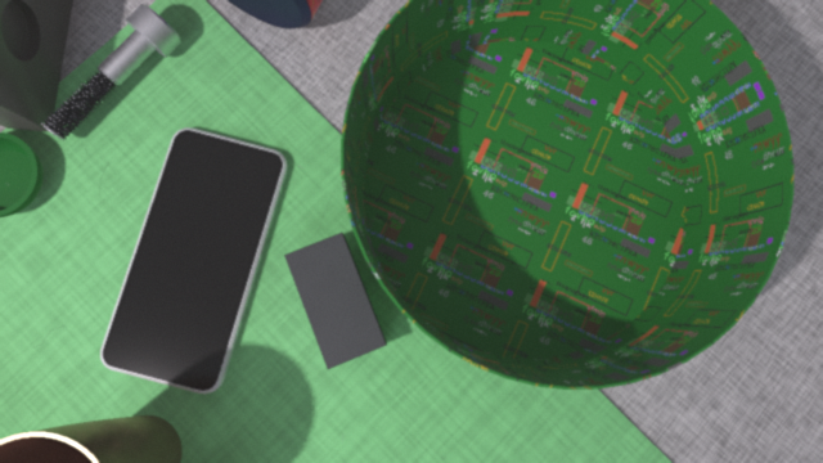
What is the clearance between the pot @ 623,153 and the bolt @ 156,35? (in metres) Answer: 0.13
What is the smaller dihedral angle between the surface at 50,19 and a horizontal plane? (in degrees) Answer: 90
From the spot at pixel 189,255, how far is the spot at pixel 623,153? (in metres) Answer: 0.28
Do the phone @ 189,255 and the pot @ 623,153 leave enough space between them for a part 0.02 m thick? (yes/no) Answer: yes
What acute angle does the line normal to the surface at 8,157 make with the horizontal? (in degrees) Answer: 88
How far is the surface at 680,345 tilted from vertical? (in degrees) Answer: 1
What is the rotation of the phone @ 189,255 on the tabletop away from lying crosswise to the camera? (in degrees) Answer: 75
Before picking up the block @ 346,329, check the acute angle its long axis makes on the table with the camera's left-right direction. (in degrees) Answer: 68
